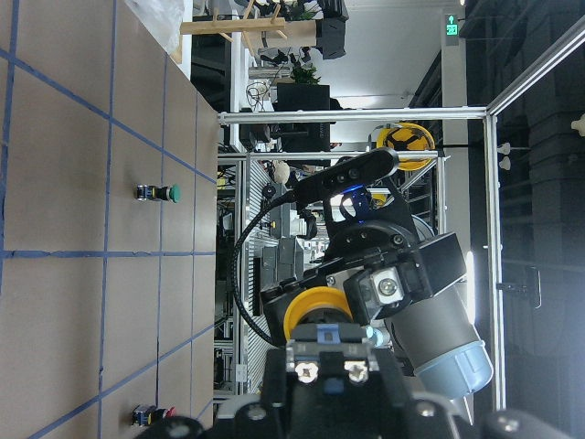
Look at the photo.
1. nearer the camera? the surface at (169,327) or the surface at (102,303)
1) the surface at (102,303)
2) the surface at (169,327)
1
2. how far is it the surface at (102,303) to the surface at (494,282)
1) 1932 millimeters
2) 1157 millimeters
2
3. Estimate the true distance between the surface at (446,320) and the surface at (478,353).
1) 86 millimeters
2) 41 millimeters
2
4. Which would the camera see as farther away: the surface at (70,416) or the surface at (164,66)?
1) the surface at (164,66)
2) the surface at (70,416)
1
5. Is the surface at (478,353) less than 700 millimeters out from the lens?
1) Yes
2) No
1
